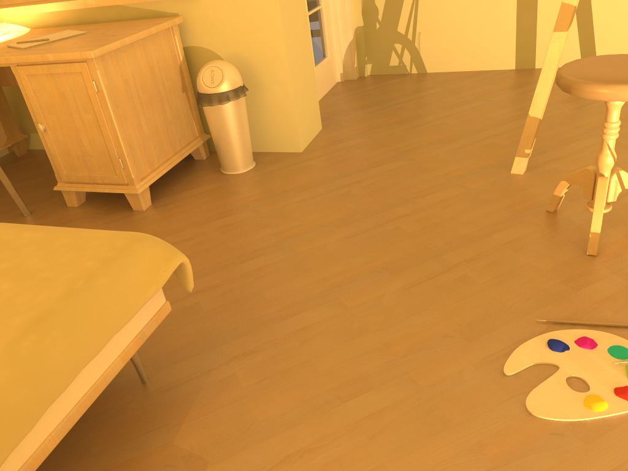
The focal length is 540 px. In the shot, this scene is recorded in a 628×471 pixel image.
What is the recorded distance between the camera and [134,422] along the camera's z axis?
4.63 ft

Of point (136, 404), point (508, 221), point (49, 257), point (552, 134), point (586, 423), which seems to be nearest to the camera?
point (586, 423)

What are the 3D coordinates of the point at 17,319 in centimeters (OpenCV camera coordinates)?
(-61, 17, 113)

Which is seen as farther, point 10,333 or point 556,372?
point 556,372

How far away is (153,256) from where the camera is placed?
1348 mm

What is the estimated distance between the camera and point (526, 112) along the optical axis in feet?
9.55

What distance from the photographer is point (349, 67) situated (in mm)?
3859

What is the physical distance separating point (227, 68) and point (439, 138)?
110 cm

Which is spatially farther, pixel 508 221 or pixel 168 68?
pixel 168 68

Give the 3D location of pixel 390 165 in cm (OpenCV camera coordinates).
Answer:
(36, -33, 256)

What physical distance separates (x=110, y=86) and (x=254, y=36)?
736mm

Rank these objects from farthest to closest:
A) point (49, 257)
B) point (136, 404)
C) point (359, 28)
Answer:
point (359, 28) → point (136, 404) → point (49, 257)

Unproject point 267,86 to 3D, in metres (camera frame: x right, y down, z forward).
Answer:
(-0.23, -0.74, 2.71)

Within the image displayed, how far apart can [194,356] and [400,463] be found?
0.69 m

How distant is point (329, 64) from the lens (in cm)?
372

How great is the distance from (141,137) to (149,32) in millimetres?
461

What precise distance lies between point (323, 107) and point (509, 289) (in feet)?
6.86

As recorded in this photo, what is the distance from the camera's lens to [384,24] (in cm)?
373

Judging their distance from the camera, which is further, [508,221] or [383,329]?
[508,221]

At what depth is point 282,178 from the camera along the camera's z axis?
8.51 ft

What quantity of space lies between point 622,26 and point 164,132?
109 inches

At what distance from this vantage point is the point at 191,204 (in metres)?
2.48

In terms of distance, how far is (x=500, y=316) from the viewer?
157 centimetres
